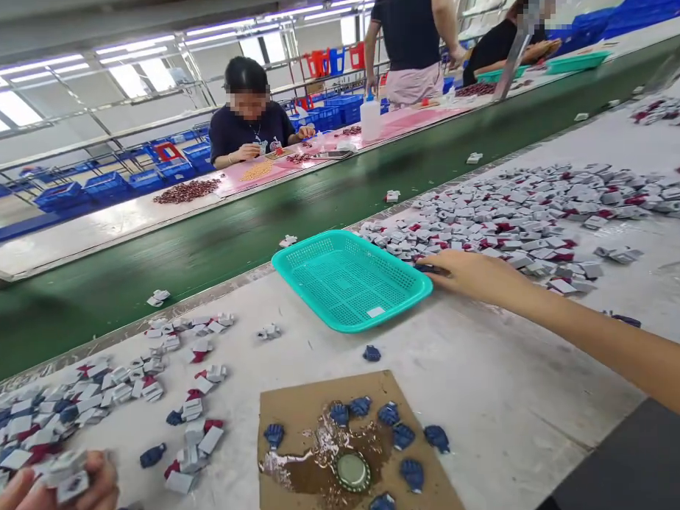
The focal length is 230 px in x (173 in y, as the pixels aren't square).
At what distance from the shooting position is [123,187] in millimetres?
2982

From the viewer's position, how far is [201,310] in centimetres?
36.0

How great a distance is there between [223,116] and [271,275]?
1044 millimetres

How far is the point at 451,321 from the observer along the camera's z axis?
33.5 centimetres

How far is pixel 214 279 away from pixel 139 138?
601.3 cm

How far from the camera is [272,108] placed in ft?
3.170

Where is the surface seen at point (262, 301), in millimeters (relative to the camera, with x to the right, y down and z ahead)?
(-130, 104, 371)

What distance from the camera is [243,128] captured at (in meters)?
1.003

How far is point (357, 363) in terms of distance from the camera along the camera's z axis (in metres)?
0.290

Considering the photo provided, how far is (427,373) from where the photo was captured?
28.0 cm

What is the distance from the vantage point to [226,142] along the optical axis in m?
1.041

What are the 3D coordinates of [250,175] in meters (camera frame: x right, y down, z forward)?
(-0.347, -0.415, 0.861)

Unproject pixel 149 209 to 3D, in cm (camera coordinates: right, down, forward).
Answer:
(-70.3, -22.6, 74.9)

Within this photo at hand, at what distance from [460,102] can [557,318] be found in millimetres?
1446

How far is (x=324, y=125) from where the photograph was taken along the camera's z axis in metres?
3.694

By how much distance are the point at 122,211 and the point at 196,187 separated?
13.22 inches

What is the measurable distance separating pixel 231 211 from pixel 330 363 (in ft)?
2.037

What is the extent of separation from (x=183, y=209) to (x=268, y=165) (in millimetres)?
441
